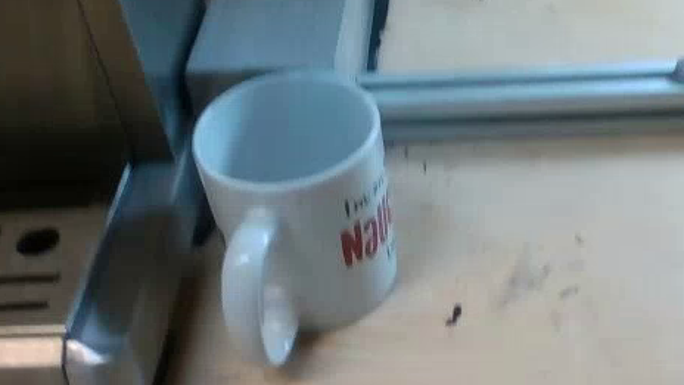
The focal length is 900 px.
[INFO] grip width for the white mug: 0.074 m
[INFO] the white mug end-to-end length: 0.119 m
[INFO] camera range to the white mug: 0.435 m
